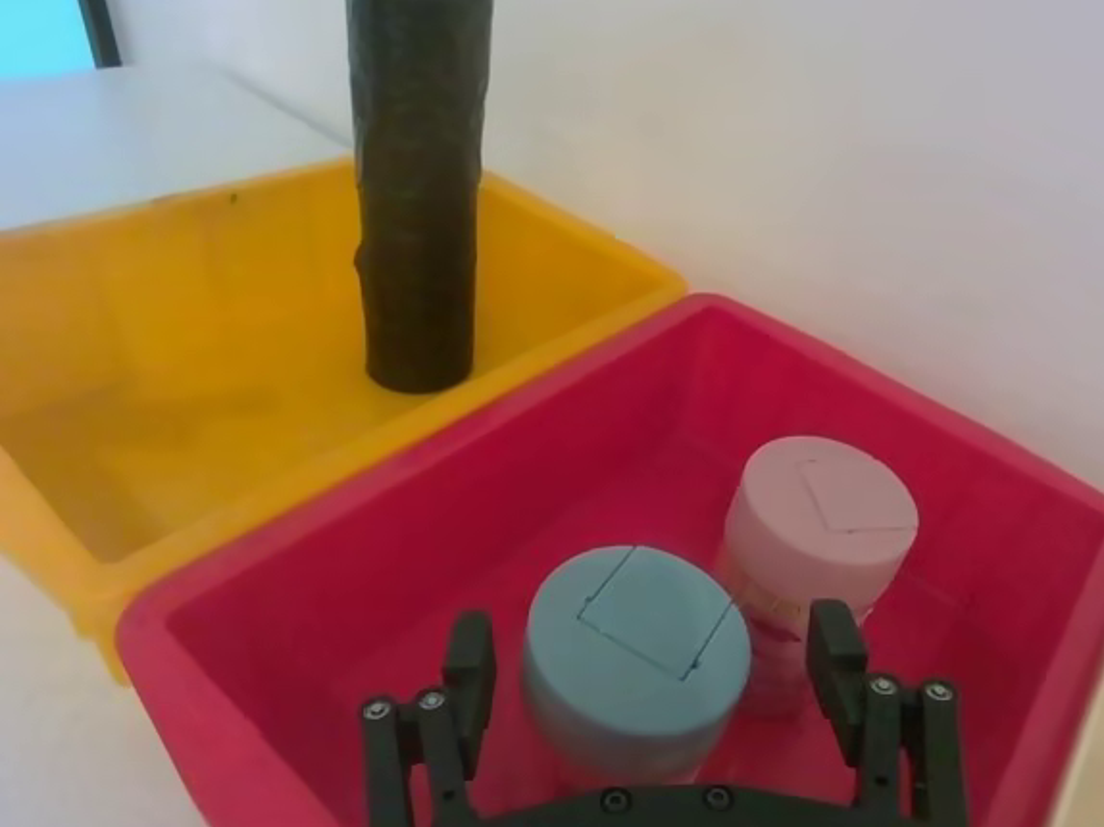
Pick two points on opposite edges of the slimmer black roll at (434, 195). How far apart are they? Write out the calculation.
Actual size ≈ 4.3 cm
Endpoints: (358, 195), (476, 195)
Apparent size = 476 - 358 = 118 px
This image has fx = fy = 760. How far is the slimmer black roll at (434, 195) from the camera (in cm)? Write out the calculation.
Distance = focal length * actual size / apparent size = 760 * 4.3 / 118 = 27.7 cm
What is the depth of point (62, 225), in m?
0.279
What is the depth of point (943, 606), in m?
0.291
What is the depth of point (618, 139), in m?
0.393
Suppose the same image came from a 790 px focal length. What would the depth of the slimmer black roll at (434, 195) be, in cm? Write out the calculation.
Distance = focal length * actual size / apparent size = 790 * 4.3 / 118 = 28.8 cm
